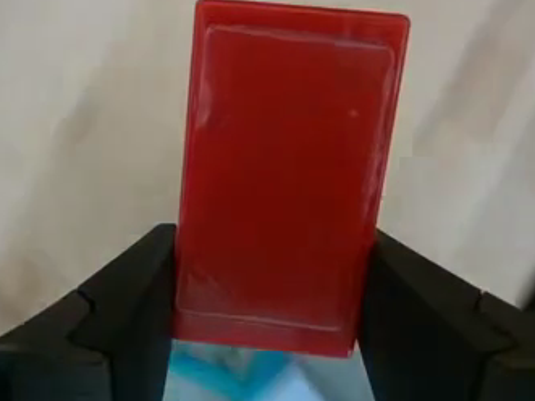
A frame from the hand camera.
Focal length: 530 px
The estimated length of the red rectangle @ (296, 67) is 57 mm.
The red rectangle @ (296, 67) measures 32 mm across.
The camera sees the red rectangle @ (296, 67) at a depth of 81 mm.
